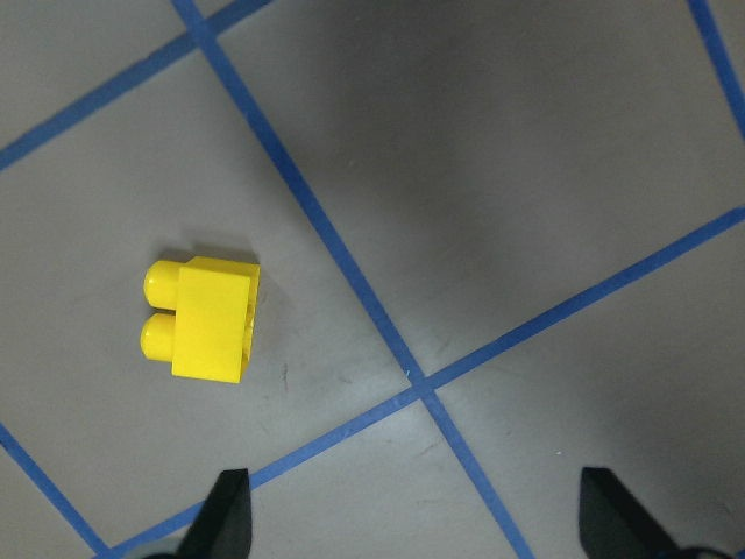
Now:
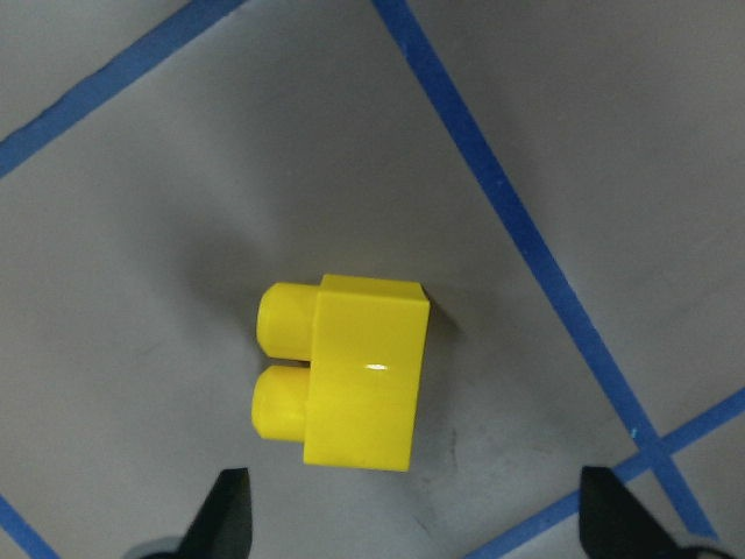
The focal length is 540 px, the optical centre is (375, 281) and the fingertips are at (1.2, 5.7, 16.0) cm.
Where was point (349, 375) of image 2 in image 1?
[199, 320]
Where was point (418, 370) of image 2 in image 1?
[244, 319]
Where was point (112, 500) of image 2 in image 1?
[50, 399]
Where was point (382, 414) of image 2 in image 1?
[221, 345]
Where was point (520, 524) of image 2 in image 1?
[332, 431]
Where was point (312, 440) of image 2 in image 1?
[176, 360]
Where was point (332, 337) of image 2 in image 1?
[188, 295]
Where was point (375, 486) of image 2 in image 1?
[230, 399]
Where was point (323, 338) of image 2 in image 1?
[183, 296]
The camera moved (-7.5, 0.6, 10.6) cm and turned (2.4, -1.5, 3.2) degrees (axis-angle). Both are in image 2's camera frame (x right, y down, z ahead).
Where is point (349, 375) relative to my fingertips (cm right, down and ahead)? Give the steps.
Same point in image 1: (199, 320)
Lens distortion: small
Without the rotation = (199, 320) rotated by (-2.4, 1.5, -3.2) degrees = (217, 352)
Shift in x = 217 − 349 = -132 px
Pixels from centre = 217 − 375 = -158 px
Depth = (focal length × move right − pixels from centre × move ahead) / shift = (540 × (-7.5) − (-158) × 10.6) / (-132) = (-4050 − (-1674.8)) / (-132) = -2375.2 / (-132) = 18.0 cm
Right of the camera = (x − centre x) × depth / focal length = (349 − 375) × 18.0 / 540 = -0.9 cm
Down from the camera = (y − centre y) × depth / focal length = (375 − 281) × 18.0 / 540 = 3.1 cm
Offset = (right, down, depth) − fingertips = (-0.9, 3.1, 18.0) − (1.2, 5.7, 16.0) = (-2.1, -2.6, 2.0) cm
Between the fingers? no
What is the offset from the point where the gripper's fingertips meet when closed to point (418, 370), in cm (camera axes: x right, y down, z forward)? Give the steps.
Same point in image 1: (244, 319)
Lens distortion: small
Without the rotation = (244, 319) rotated by (-2.4, 1.5, -3.2) degrees = (261, 348)
Shift in x = 261 − 418 = -157 px
Pixels from centre = 261 − 375 = -114 px
Depth = (focal length × move right − pixels from centre × move ahead) / shift = (540 × (-7.5) − (-114) × 10.6) / (-157) = (-4050 − (-1208.4)) / (-157) = -2841.6 / (-157) = 18.1 cm
Right of the camera = (x − centre x) × depth / focal length = (418 − 375) × 18.1 / 540 = 1.4 cm
Down from the camera = (y − centre y) × depth / focal length = (370 − 281) × 18.1 / 540 = 3.0 cm
Offset = (right, down, depth) − fingertips = (1.4, 3.0, 18.1) − (1.2, 5.7, 16.0) = (0.2, -2.7, 2.1) cm
Between the fingers? no
